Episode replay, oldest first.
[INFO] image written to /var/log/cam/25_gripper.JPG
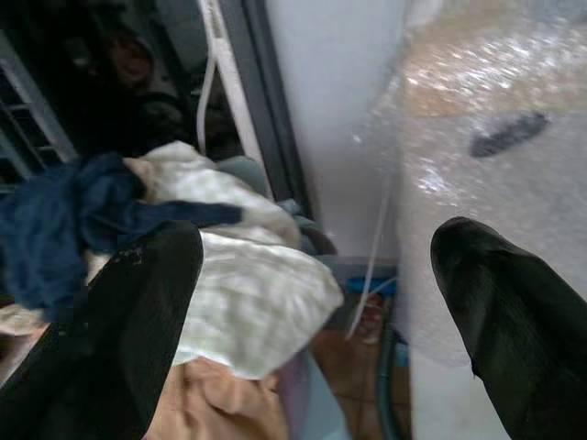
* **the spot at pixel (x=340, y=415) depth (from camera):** 549 mm
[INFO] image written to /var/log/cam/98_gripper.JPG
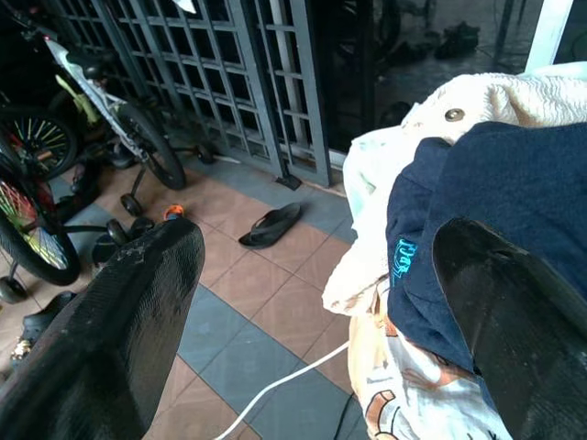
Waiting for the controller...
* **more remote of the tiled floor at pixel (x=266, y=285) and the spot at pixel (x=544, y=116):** the tiled floor at pixel (x=266, y=285)
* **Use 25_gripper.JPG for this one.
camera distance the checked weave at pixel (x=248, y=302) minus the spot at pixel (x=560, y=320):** 252 mm
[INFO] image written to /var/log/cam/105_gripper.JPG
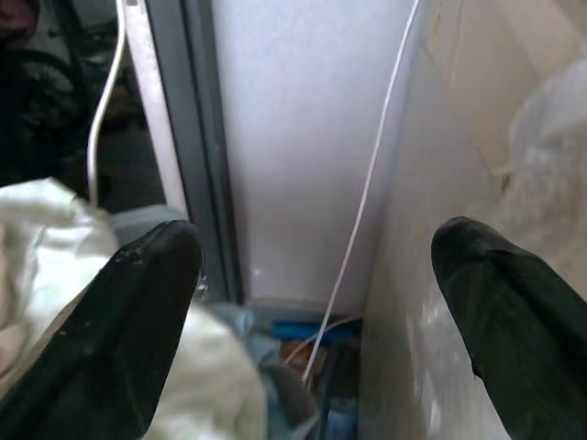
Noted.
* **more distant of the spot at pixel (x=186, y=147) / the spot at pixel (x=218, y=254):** the spot at pixel (x=218, y=254)
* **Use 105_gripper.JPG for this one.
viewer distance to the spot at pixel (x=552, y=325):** 60 mm
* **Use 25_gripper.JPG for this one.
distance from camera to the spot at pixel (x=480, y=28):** 240 mm
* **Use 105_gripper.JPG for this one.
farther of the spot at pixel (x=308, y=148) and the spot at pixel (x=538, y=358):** the spot at pixel (x=308, y=148)
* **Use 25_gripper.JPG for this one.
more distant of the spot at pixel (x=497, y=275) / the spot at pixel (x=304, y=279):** the spot at pixel (x=304, y=279)
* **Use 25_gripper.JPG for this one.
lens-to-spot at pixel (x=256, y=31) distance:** 747 mm
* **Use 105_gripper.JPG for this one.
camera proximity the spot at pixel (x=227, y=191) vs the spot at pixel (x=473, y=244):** the spot at pixel (x=473, y=244)
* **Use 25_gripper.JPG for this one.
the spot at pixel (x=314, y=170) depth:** 937 mm
